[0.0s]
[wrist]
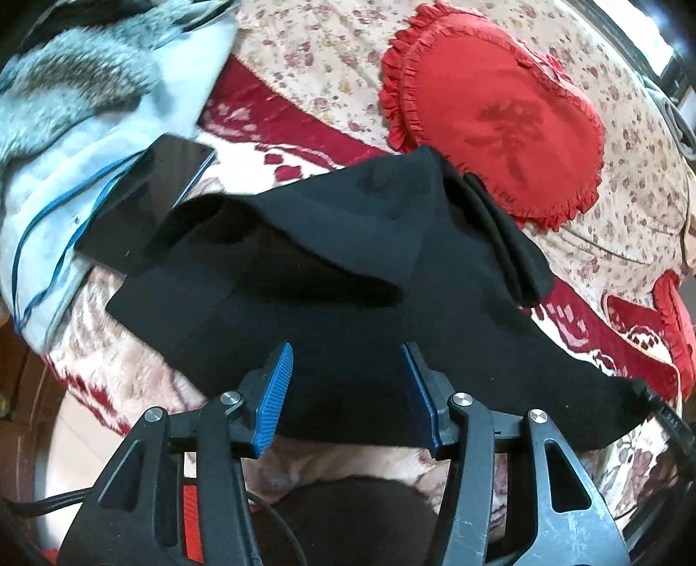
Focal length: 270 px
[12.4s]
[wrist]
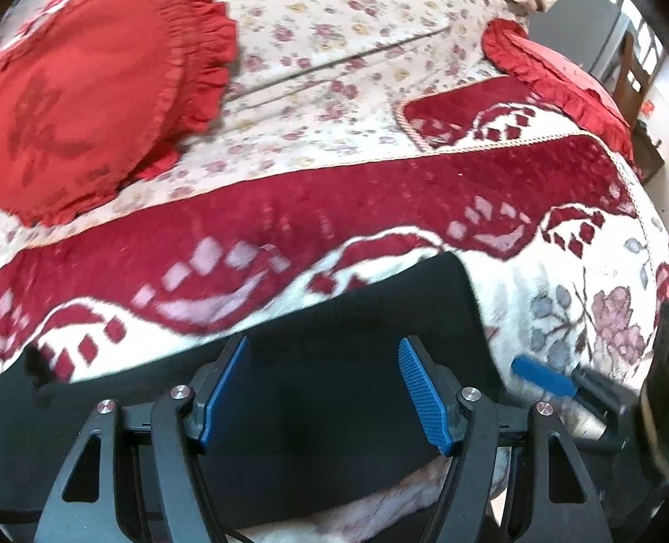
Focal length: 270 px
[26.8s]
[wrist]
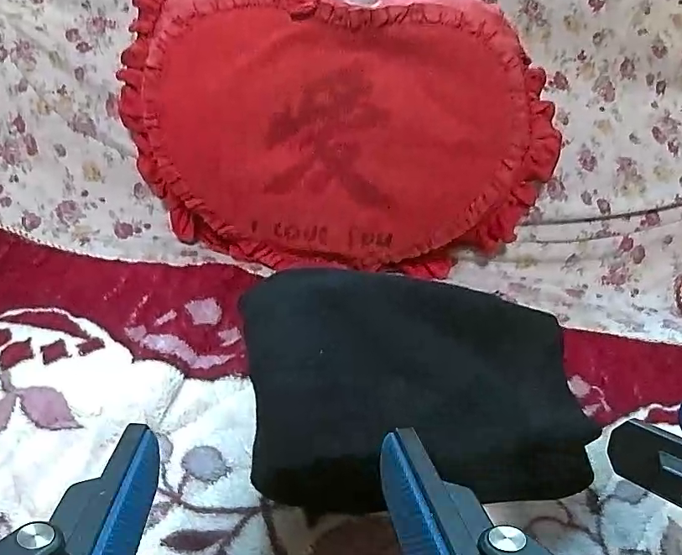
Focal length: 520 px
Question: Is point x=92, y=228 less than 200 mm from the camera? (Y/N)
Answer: N

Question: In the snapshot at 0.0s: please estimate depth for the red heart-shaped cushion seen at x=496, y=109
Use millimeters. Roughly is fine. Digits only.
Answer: 263

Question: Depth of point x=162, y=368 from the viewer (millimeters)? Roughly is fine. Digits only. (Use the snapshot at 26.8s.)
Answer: 311

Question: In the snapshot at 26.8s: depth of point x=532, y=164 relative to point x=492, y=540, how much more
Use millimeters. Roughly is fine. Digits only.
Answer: 424

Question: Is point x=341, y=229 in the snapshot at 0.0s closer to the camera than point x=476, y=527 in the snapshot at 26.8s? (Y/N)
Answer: N

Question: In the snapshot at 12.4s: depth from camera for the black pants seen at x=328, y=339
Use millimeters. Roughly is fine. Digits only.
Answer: 144

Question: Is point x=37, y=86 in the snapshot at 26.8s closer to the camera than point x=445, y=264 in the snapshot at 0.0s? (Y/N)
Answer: N

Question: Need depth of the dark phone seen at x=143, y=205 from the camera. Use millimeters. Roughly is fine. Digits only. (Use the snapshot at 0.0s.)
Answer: 170

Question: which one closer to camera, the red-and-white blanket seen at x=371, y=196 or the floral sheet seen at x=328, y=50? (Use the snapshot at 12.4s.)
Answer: red-and-white blanket

